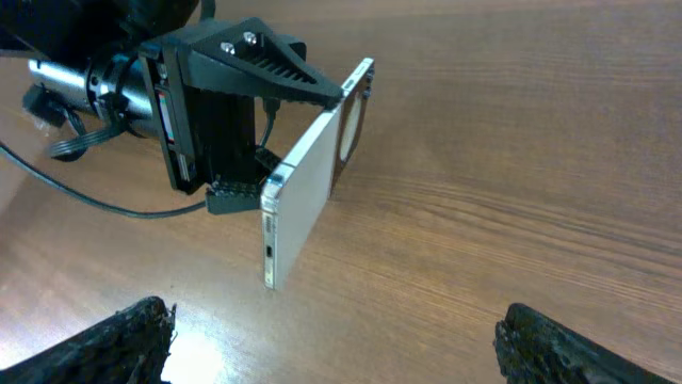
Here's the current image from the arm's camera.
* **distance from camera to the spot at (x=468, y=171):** 348 mm
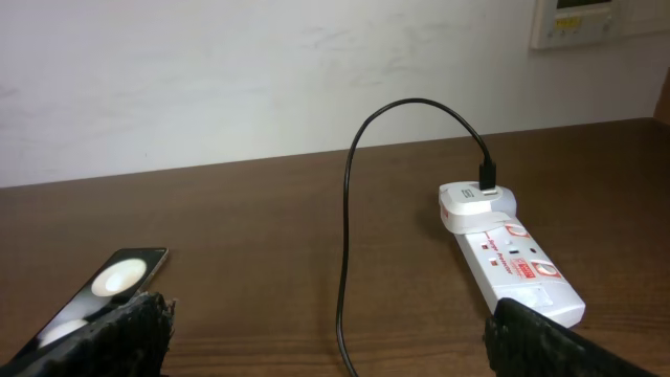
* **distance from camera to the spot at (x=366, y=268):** 354 mm
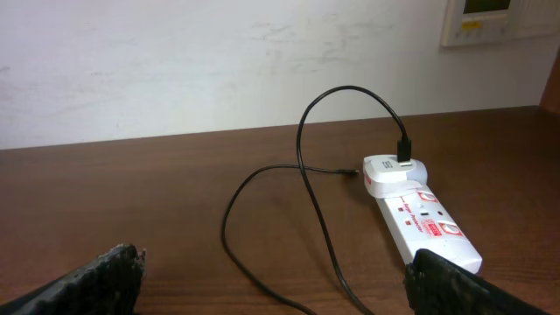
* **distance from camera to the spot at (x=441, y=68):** 578 mm
